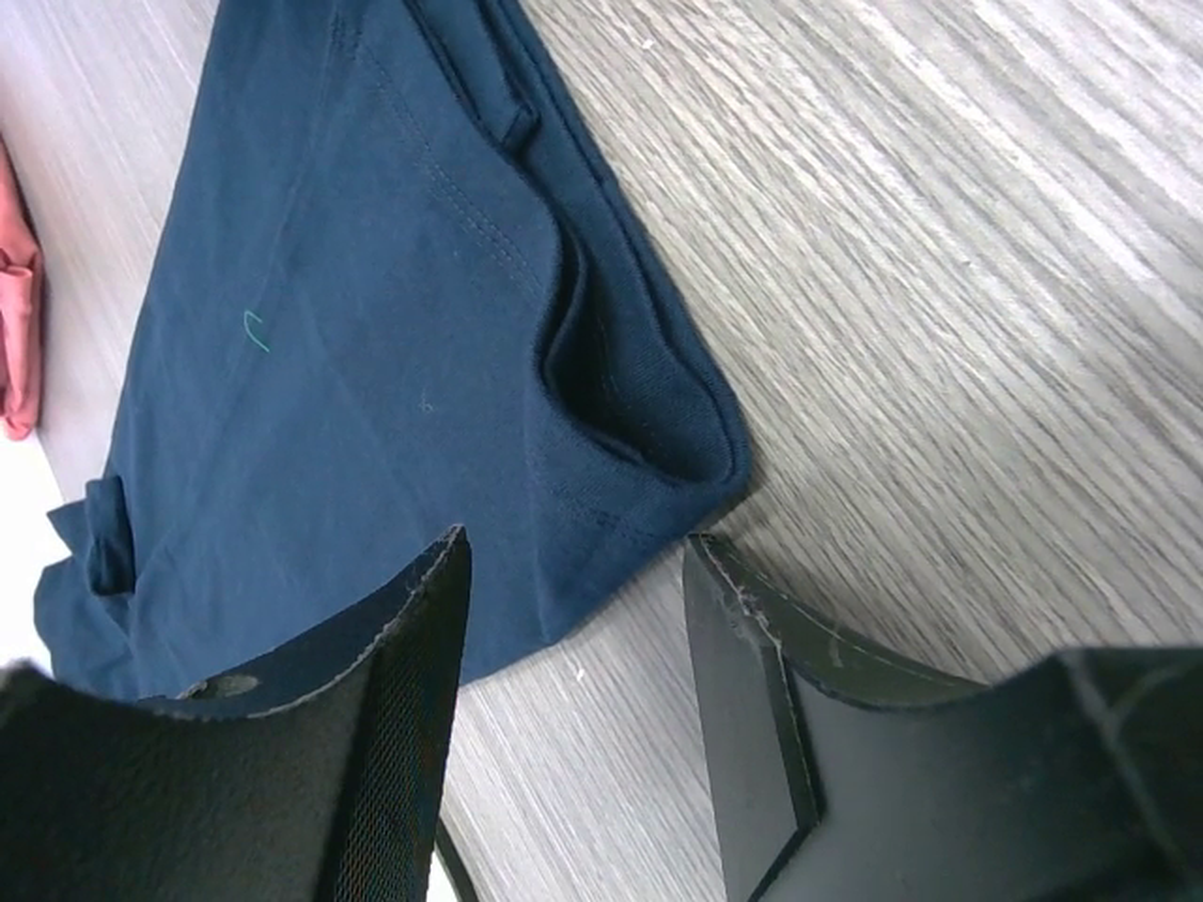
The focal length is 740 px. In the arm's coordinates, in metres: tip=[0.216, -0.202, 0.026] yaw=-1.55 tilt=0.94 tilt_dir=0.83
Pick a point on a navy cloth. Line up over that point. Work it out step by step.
Navy cloth: pixel (416, 327)
Spot straight below the gripper: (613, 534)
Error right in the image ≈ -0.077 m
Error up in the image ≈ 0.037 m
Image right, in the arm's axes = (cos(yaw), sin(yaw)) = (cos(-1.55), sin(-1.55)) = (0.021, -1.000)
Image up, in the arm's axes = (-sin(yaw), cos(yaw)) = (1.000, 0.021)
Move = error right × image right + error up × image up = -0.077 × (0.021, -1.000) + 0.037 × (1.000, 0.021) = (0.035, 0.078) m
Target = tip + move = (0.216, -0.202) + (0.035, 0.078) = (0.251, -0.124) m
Distance to move = √(0.035² + 0.078²) = 0.085 m
Lined up before the move (within 0.02 m)? 0.085 ≥ 0.02, so no
